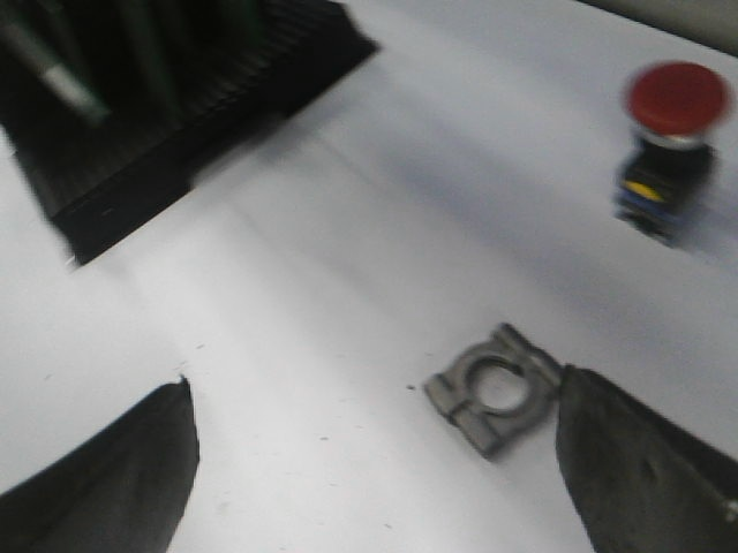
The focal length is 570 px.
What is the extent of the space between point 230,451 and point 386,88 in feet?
0.852

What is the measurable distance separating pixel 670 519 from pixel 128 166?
361 millimetres

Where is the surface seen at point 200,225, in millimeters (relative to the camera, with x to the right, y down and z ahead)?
(-108, -25, 371)

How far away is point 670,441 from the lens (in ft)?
0.274

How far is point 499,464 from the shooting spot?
0.246 meters

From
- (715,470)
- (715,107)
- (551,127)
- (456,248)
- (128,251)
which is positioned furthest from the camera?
(128,251)

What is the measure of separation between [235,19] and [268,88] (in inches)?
2.30

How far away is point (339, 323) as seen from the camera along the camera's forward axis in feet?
0.998

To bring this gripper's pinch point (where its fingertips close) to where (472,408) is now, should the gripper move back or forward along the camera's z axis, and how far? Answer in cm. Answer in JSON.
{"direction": "forward", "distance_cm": 13.4}

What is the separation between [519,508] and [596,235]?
0.465ft

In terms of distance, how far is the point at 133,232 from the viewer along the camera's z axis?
383 millimetres

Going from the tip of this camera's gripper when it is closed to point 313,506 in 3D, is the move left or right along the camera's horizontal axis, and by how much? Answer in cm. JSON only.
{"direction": "left", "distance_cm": 2.6}

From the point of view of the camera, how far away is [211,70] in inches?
15.79

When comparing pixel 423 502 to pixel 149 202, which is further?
pixel 149 202

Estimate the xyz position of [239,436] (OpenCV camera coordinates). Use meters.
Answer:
(-0.062, 0.085, 0.282)

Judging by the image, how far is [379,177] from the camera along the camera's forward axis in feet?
1.166

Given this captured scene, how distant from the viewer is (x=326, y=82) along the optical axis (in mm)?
417

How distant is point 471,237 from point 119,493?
25.3 centimetres

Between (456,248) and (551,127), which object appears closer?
(456,248)

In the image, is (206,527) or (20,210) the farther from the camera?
(20,210)

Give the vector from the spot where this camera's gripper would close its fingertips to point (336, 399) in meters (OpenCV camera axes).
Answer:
(-0.018, 0.035, 0.164)

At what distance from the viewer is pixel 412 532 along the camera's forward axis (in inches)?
9.42

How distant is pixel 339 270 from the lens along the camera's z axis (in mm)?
324

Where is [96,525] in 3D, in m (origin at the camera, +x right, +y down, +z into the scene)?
(-0.036, 0.036, 0.078)

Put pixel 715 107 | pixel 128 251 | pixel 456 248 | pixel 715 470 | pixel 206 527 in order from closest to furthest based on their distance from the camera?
pixel 715 470, pixel 715 107, pixel 206 527, pixel 456 248, pixel 128 251

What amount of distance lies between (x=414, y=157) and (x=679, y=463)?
0.296 meters

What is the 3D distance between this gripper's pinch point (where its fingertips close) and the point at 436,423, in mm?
155
